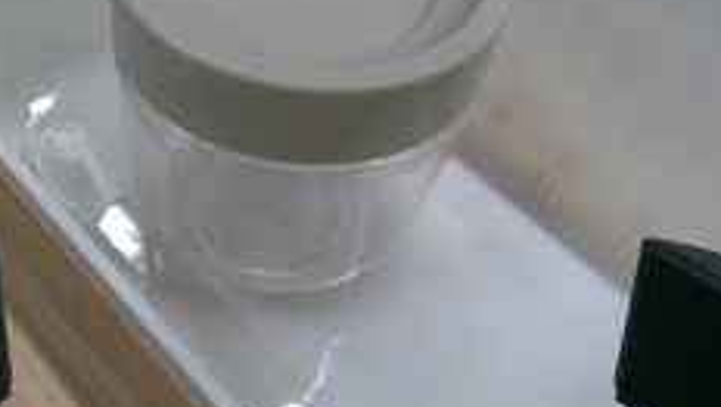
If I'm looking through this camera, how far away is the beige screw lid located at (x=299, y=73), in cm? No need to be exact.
about 11 centimeters
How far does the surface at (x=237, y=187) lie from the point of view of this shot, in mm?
about 136 millimeters
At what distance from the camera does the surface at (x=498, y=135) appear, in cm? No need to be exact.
about 22 centimeters
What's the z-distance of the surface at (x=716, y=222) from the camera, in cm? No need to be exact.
about 19 centimeters
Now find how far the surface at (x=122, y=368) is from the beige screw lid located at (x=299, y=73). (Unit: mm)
about 99 millimeters
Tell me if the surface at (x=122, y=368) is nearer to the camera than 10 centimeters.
no
